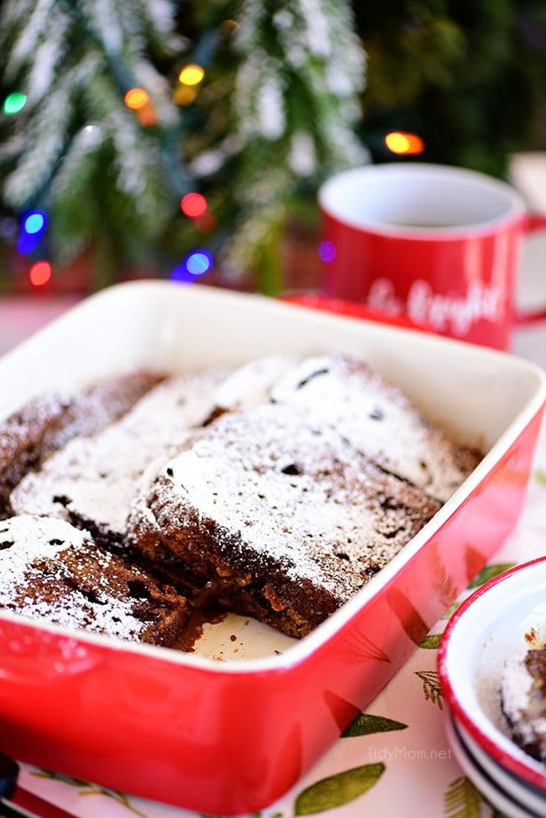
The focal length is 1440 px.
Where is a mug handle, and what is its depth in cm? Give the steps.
Position in the image: (527, 228)
Endpoints: (529, 323), (535, 213)
Span in the image = sqrt((535 - 529)^2 + (323 - 213)^2) = 110 px
Physical span ≈ 4.7 cm
Depth = focal length * physical span / span in the image = 1440 * 4.7 / 110 = 61.5 cm
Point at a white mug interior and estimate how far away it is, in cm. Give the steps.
Position in the image: (419, 200)
Endpoints: (318, 195), (523, 205)
Span in the image = sqrt((523 - 318)^2 + (205 - 195)^2) = 205 px
Physical span ≈ 8.9 cm
Depth = focal length * physical span / span in the image = 1440 * 8.9 / 205 = 62.5 cm
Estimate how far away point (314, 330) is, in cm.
54.5
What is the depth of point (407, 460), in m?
0.490
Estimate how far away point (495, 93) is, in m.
0.743
